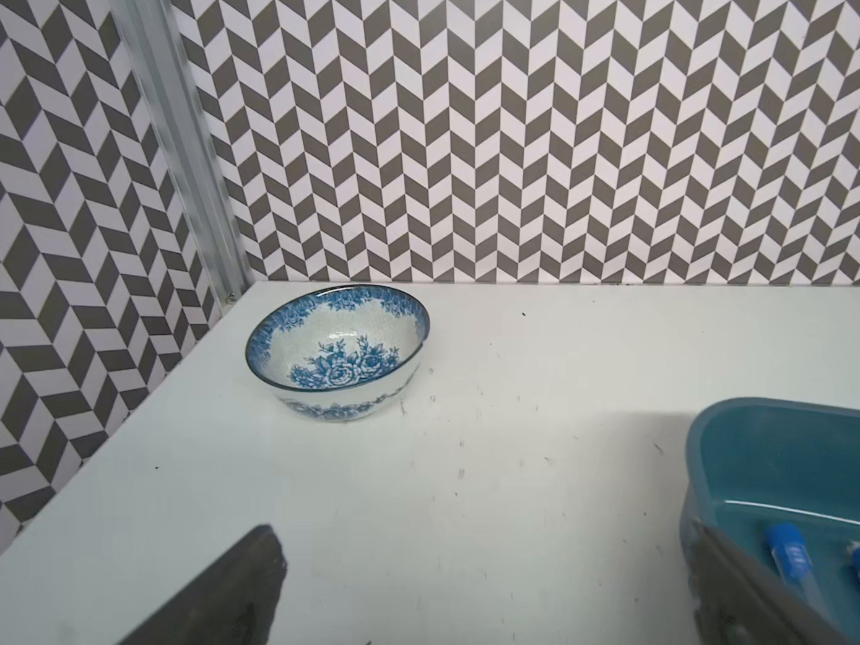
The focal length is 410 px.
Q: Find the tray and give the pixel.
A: (801, 435)
